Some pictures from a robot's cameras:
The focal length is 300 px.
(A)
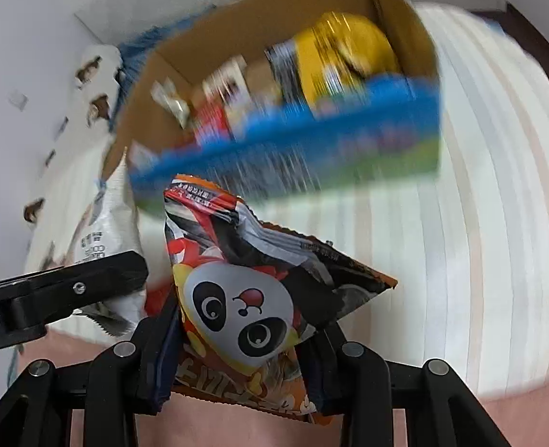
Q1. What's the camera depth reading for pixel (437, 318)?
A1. 8.6 inches

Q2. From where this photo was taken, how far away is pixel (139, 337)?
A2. 3.1 inches

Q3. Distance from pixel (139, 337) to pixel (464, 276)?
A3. 9.8 inches

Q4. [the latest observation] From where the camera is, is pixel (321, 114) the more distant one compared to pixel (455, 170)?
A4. no

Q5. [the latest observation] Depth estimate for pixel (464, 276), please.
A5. 8.6 inches

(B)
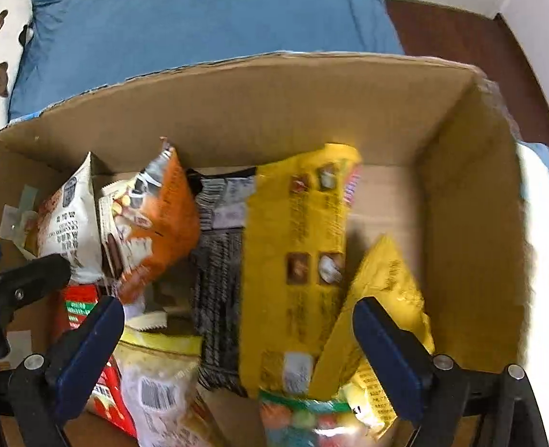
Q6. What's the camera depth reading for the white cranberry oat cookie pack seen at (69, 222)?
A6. 7.2 inches

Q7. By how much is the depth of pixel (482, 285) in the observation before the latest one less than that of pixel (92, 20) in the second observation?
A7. 20.9 inches

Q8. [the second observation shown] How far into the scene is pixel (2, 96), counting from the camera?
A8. 27.2 inches

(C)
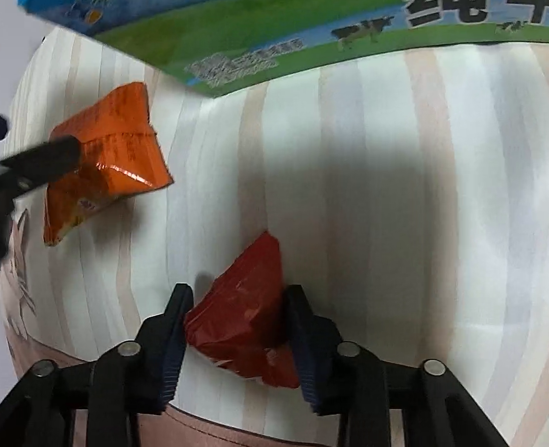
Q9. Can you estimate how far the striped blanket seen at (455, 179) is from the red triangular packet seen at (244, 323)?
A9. 3.9 inches

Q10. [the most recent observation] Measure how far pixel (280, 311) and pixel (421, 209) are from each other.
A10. 2.7 inches

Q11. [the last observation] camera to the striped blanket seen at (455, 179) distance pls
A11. 4.0 inches

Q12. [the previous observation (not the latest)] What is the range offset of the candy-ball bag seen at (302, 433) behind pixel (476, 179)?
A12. 1.1 inches

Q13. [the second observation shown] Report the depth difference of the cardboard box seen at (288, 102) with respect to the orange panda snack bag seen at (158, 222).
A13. -1.1 inches

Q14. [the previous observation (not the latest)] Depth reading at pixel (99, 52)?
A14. 27.8 inches

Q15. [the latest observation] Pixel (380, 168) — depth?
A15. 4.5 inches

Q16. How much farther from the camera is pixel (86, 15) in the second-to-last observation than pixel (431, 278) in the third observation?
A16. 25.4 inches

